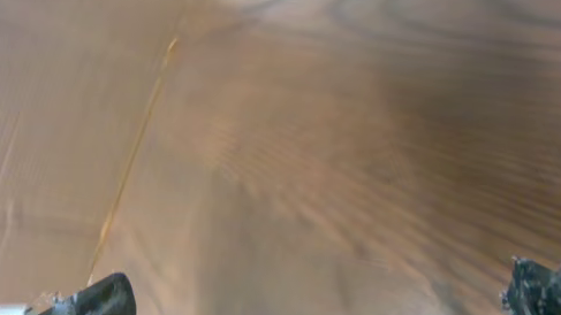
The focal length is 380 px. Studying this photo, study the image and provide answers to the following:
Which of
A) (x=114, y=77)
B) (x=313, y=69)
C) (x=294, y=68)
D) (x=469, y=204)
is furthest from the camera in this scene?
(x=114, y=77)

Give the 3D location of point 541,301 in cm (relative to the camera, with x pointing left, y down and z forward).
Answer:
(-5.7, 3.2, 7.6)

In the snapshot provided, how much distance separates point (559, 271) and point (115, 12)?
2.826ft

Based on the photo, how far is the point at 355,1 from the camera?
428 millimetres

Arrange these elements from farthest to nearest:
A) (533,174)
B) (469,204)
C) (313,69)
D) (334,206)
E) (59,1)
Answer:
1. (59,1)
2. (313,69)
3. (334,206)
4. (469,204)
5. (533,174)

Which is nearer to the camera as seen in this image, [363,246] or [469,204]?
[469,204]

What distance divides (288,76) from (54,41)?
21.00 inches

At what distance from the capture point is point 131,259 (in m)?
0.73

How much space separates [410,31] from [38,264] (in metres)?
0.88

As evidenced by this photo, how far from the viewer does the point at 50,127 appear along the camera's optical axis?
2.578 feet

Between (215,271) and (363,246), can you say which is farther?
(215,271)

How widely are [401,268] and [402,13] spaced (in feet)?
0.81

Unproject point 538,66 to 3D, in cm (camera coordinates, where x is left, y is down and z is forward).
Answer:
(-18.6, -6.6, 25.5)

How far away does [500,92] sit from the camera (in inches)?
10.67

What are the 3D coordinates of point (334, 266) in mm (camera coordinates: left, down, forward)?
(-52, 104, 350)

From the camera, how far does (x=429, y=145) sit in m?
0.31

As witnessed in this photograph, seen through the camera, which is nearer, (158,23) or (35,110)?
(35,110)

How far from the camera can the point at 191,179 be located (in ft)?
2.05

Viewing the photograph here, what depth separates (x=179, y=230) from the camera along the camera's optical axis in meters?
0.61

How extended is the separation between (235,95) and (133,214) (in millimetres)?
371

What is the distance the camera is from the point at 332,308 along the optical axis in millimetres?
339

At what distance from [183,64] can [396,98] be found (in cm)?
55.3

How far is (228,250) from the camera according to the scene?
1.611 ft
